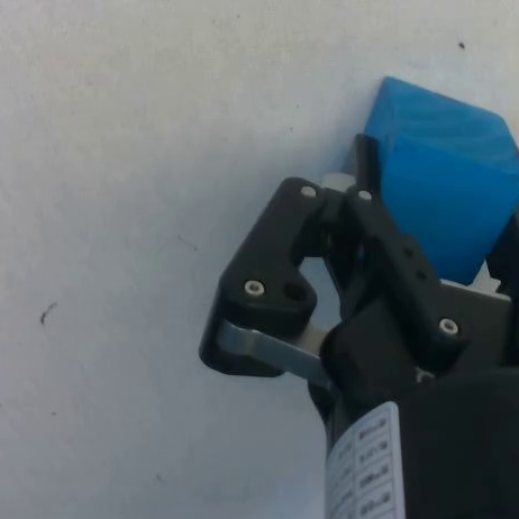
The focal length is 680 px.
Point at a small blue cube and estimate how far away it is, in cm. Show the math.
Position in the image: (446, 185)
Edge pixels: (367, 158), (512, 212)
Size in the image = sqrt((512 - 367)^2 + (212 - 158)^2) = 155 px
True size: about 5.1 cm
Depth = focal length * true size / size in the image = 680 * 5.1 / 155 = 22.4 cm
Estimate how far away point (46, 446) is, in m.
0.370
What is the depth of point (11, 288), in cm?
30.5
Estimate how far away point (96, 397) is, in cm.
34.9
